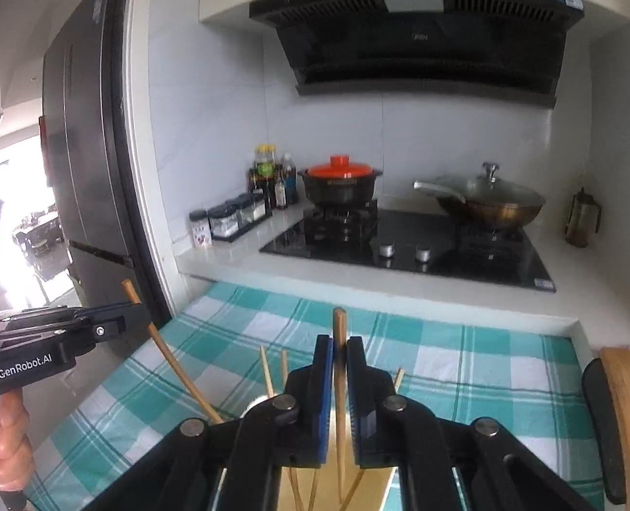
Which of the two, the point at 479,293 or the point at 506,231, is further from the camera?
the point at 506,231

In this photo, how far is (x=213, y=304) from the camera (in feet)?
2.24

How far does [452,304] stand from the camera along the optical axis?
0.53 metres

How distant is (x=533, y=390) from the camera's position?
1.185 ft

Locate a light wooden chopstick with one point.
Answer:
(340,394)

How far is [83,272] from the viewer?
1.20 m

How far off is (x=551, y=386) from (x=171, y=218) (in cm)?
98.7

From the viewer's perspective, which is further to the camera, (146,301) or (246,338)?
(146,301)

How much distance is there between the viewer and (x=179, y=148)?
0.77 m

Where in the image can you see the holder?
(333, 506)

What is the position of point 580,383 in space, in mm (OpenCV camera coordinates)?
(469, 229, 334)

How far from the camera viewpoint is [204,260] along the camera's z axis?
31.19 inches

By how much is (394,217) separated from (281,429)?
0.95 m

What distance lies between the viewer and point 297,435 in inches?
2.67

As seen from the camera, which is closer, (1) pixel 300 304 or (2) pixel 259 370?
(2) pixel 259 370

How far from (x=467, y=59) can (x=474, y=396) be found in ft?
2.87

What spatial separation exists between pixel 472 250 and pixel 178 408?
743 mm

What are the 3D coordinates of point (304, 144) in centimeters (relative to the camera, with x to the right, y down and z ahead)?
(-4.7, -44.4, 113.1)

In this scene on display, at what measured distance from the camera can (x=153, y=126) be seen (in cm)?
66.6
